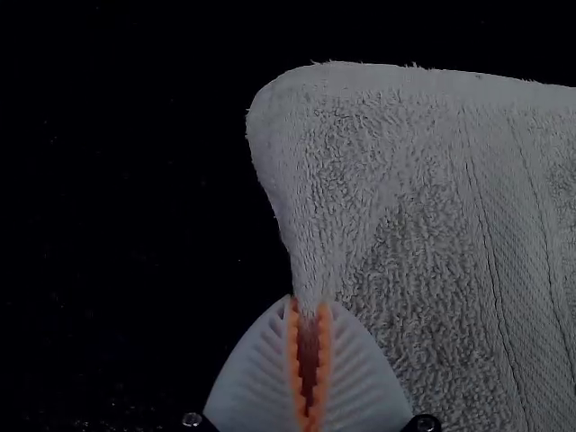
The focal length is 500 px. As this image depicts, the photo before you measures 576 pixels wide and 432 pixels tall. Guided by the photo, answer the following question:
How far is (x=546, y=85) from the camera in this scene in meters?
0.15

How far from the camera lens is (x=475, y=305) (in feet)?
0.40

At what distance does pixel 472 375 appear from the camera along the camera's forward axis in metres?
0.12

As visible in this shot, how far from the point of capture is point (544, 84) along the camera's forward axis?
14.6 centimetres

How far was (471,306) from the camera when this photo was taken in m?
0.12

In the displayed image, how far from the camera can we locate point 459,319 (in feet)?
0.40

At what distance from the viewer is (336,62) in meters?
0.14

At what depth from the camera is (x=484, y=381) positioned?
11.5 centimetres
